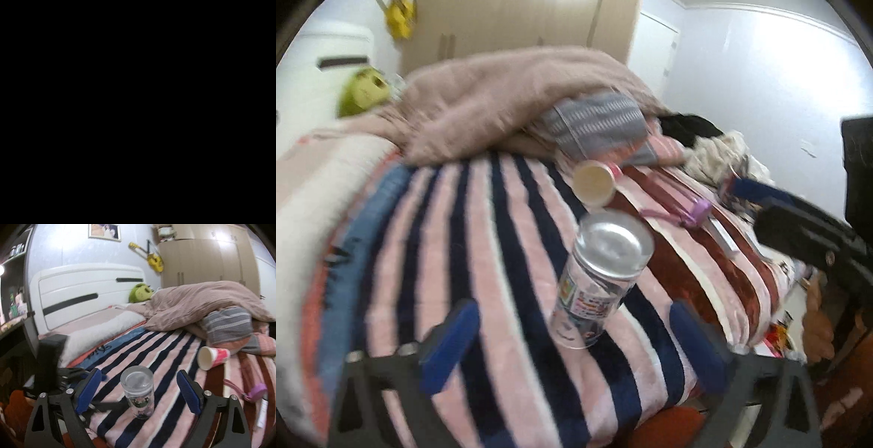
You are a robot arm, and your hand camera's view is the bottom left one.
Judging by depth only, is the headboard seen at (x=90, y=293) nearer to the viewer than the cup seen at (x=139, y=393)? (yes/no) No.
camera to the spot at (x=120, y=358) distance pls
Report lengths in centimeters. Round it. 43 cm.
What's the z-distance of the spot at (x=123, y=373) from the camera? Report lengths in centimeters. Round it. 19 cm.
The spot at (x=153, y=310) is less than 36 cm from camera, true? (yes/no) No.
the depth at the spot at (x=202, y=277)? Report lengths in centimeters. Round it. 144 cm.
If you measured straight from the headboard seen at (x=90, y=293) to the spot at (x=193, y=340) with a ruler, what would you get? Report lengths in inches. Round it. 36 in.
